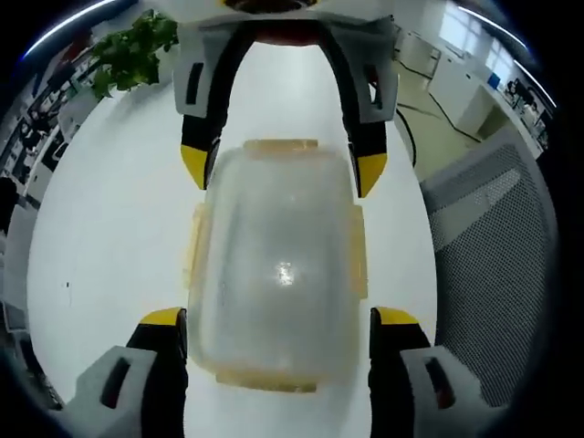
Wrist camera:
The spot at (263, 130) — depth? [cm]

26.3 cm

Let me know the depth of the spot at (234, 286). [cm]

17.7 cm

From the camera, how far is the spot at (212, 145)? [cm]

10.9 cm

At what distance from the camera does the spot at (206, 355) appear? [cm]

14.8 cm

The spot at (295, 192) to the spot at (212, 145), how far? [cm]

12.2 cm

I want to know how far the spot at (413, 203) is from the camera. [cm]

20.8 cm

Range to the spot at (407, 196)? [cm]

21.2 cm

